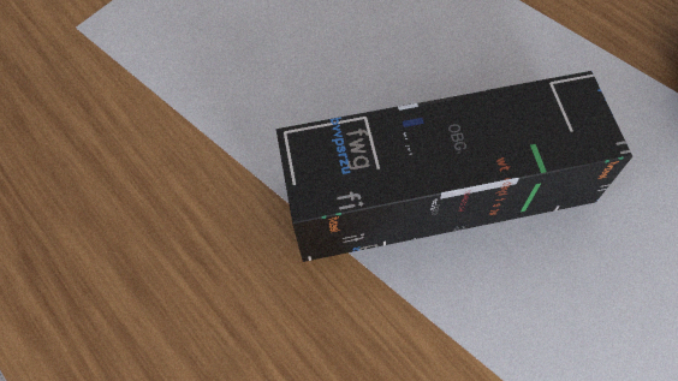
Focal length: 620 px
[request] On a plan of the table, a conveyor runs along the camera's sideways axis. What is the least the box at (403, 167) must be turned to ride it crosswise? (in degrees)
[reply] 83
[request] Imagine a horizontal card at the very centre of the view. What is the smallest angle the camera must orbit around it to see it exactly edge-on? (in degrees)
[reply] 64
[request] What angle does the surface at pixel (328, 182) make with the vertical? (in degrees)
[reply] 90
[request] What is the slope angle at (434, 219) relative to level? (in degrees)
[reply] 90
